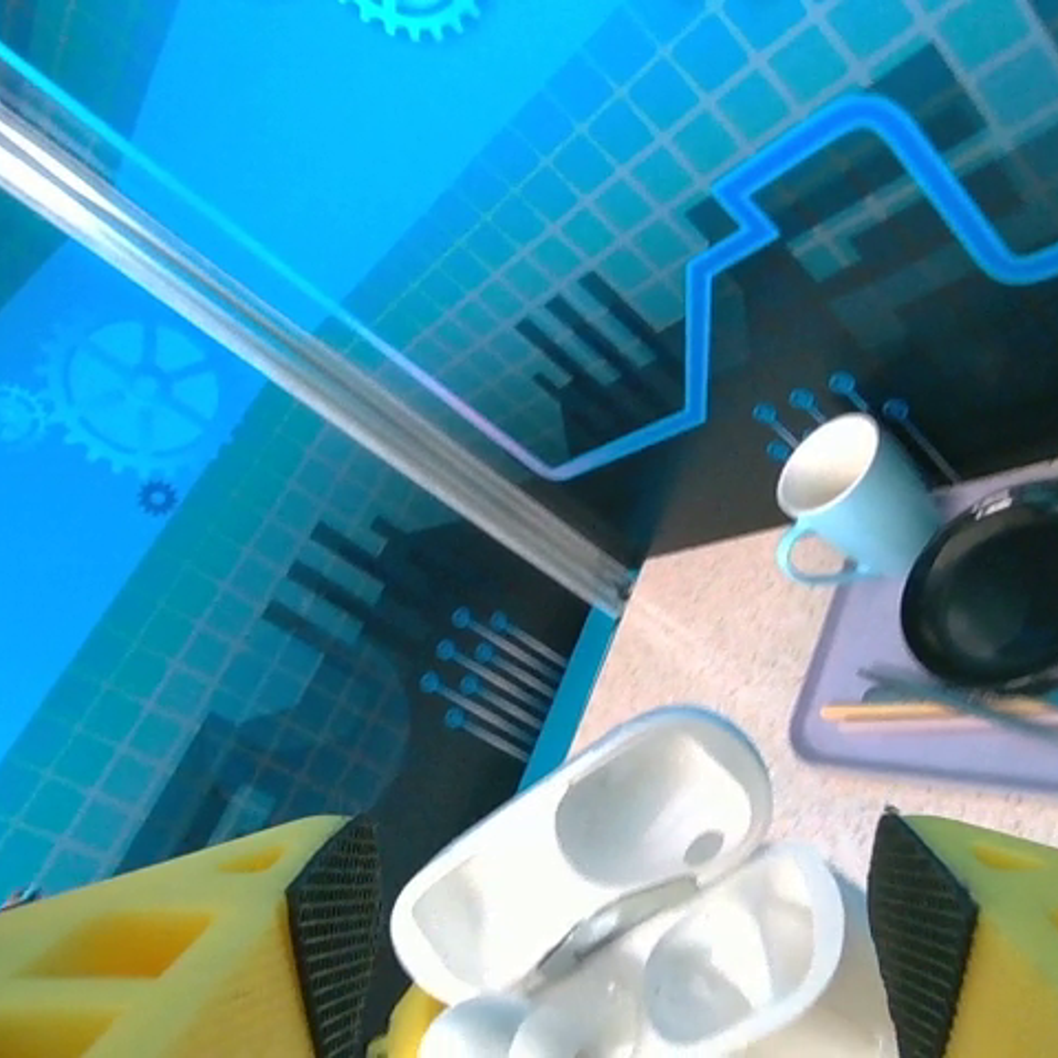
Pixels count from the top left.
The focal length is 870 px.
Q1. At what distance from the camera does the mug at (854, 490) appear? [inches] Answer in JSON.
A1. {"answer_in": 22.2}

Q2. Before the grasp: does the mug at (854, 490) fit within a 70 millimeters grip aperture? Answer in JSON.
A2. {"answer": false}

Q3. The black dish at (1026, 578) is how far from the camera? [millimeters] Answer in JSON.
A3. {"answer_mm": 536}

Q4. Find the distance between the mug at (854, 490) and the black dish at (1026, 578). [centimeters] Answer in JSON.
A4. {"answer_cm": 11.8}

